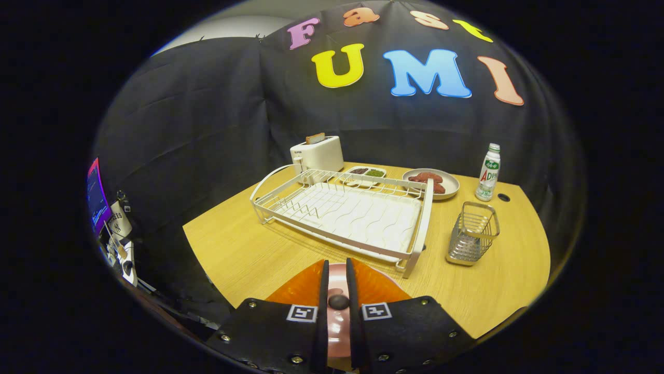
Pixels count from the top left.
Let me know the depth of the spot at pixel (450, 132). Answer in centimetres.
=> About 53.3 centimetres from the camera.
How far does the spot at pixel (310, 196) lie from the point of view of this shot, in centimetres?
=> Estimated at 54.2 centimetres.
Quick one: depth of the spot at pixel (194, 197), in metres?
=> 0.694 metres, roughly.
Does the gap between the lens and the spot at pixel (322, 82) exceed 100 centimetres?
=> No
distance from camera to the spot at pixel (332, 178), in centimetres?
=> Depth: 66.1 centimetres.
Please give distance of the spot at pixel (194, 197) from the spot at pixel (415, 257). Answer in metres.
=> Approximately 1.026 metres.
